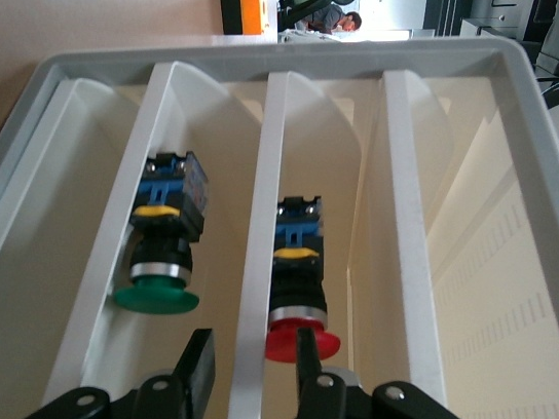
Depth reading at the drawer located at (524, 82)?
roughly 20.4 cm
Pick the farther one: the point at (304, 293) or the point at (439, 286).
the point at (439, 286)
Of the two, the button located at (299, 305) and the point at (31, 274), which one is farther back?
the point at (31, 274)
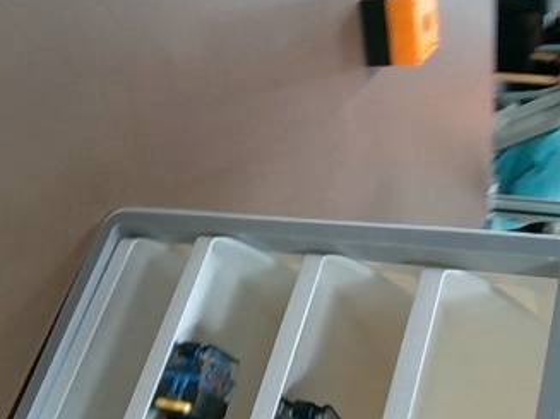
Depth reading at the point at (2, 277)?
roughly 36.6 cm
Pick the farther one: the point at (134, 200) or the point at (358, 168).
the point at (358, 168)
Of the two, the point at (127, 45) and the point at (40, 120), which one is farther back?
the point at (127, 45)
